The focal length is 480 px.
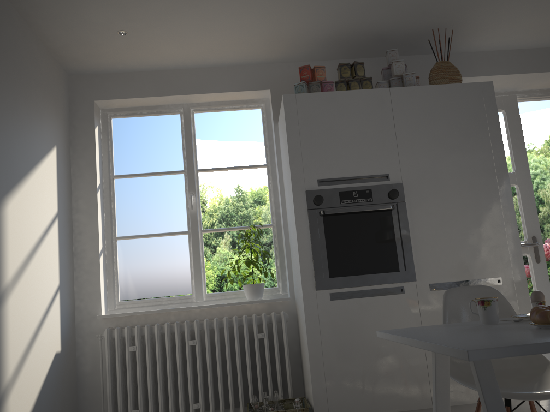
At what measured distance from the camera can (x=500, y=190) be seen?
9.96 feet

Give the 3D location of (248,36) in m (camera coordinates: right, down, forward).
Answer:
(-0.18, -1.13, 3.29)

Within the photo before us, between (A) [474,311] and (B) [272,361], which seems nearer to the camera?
(A) [474,311]

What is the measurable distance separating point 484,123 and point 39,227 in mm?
2805

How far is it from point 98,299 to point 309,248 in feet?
4.95

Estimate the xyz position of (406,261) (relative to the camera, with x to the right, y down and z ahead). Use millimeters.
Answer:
(789, 336, 2899)

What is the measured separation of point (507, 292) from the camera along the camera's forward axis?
9.54ft

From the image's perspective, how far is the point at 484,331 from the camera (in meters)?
1.49

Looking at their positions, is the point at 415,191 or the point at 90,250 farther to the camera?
the point at 90,250

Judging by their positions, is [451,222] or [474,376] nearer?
[474,376]

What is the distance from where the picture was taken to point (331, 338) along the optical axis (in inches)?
110

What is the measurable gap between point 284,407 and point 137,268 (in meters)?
1.43

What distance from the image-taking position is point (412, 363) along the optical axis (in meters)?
2.79

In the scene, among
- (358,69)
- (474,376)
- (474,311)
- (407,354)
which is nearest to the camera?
(474,376)

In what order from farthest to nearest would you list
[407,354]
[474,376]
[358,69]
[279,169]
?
[279,169] → [358,69] → [407,354] → [474,376]

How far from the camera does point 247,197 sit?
1251cm

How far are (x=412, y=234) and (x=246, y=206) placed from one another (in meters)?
9.63

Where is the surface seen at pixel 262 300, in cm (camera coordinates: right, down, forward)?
(-8, 64, 324)

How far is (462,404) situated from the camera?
276 cm

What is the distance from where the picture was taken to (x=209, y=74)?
364cm

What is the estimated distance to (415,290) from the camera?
9.46ft

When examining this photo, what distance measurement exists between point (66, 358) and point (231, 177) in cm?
962

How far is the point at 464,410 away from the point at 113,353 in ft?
7.30
